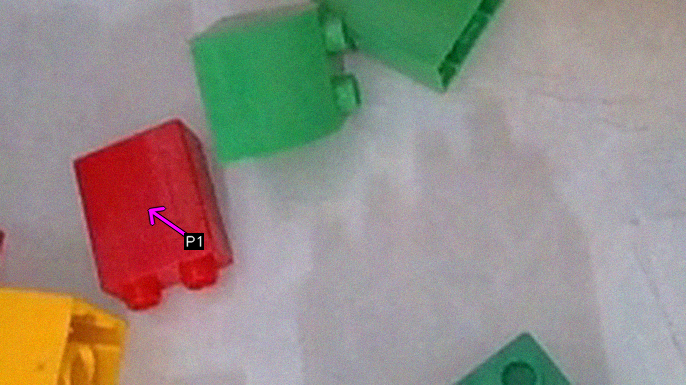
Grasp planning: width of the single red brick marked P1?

About 34mm

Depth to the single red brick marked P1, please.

About 271mm

